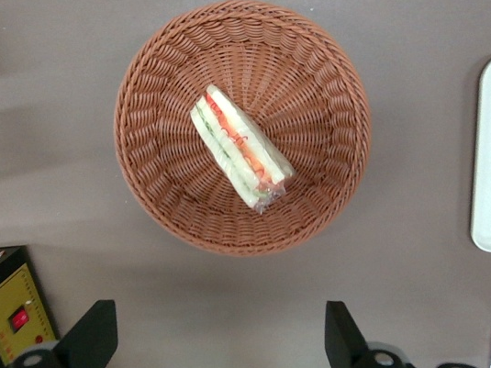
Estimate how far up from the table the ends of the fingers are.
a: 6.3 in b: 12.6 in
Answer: b
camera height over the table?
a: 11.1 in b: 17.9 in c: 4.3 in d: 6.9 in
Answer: b
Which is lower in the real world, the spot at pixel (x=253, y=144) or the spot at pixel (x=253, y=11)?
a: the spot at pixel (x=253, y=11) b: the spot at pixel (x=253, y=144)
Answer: a
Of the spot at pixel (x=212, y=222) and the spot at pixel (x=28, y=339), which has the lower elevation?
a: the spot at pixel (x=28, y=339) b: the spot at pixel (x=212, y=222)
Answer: b
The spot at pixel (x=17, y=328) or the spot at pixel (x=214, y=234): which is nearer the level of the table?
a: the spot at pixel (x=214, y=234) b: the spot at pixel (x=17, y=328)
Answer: a
